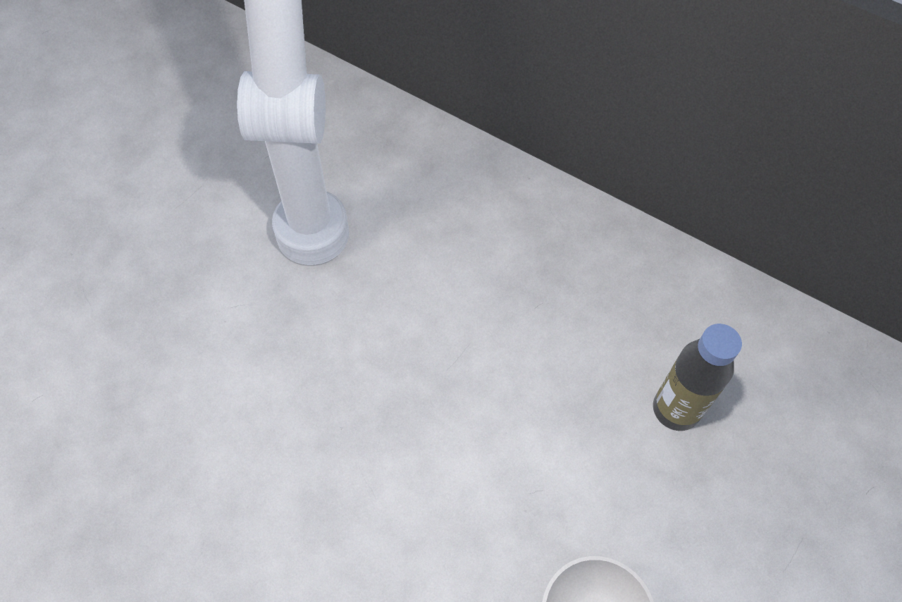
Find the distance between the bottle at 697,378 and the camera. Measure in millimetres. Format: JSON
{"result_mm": 663}

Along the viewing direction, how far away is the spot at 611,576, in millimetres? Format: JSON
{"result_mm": 675}

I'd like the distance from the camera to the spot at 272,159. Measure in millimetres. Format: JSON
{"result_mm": 716}

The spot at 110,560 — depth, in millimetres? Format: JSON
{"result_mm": 690}

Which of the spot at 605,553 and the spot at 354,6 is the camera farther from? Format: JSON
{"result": "spot at 354,6"}

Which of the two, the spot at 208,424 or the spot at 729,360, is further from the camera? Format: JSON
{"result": "spot at 208,424"}

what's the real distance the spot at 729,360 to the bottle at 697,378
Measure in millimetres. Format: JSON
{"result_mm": 34}

